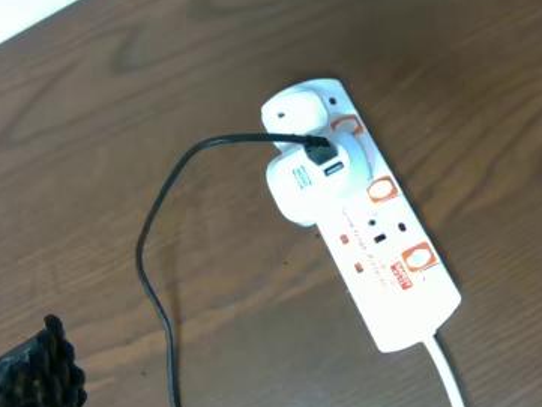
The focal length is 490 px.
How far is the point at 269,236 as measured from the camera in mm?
382

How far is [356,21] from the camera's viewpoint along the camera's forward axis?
0.398 meters

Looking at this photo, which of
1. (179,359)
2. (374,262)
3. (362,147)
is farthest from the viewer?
(179,359)

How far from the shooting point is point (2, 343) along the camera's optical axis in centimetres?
42.7

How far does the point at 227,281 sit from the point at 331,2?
249 millimetres

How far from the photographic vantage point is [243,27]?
0.425 m

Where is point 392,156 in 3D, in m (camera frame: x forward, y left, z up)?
(0.369, -0.094, 0.036)

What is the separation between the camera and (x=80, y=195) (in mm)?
435

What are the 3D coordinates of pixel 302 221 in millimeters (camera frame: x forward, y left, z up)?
(330, -22, -12)

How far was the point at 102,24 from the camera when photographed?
467 millimetres

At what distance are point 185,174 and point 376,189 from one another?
0.531ft

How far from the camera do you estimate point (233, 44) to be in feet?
1.393

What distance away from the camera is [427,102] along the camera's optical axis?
0.371m

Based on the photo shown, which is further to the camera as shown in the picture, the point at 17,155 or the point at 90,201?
the point at 17,155

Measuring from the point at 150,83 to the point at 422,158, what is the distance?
0.247 m

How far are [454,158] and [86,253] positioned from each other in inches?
12.16

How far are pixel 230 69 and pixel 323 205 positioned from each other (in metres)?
0.169

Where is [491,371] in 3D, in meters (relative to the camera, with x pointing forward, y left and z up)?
(0.323, -0.149, -0.113)

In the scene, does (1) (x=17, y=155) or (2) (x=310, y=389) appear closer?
(2) (x=310, y=389)

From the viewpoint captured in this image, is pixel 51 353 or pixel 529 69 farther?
pixel 529 69

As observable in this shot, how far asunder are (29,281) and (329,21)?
1.112 ft

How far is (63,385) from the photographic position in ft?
0.313

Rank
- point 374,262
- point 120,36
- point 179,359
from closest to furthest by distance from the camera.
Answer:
point 374,262
point 179,359
point 120,36
